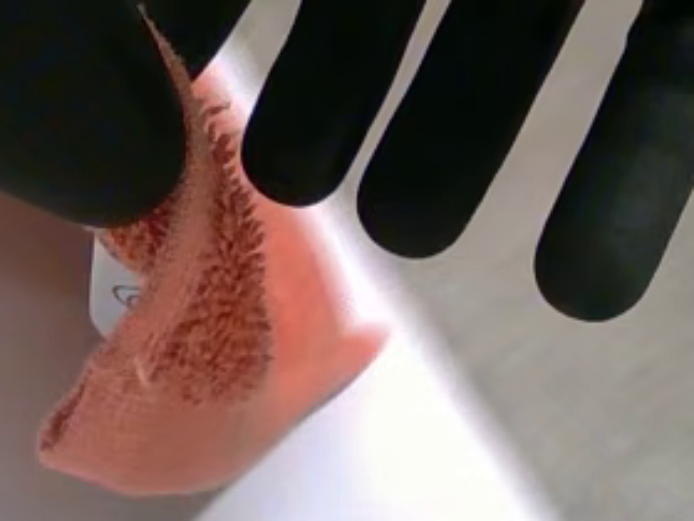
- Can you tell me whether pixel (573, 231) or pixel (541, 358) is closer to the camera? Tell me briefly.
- pixel (573, 231)
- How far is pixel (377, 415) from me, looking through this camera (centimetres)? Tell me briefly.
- 54.2 cm.
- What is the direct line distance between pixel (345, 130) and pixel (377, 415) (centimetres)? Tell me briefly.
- Just about 42.2 cm.
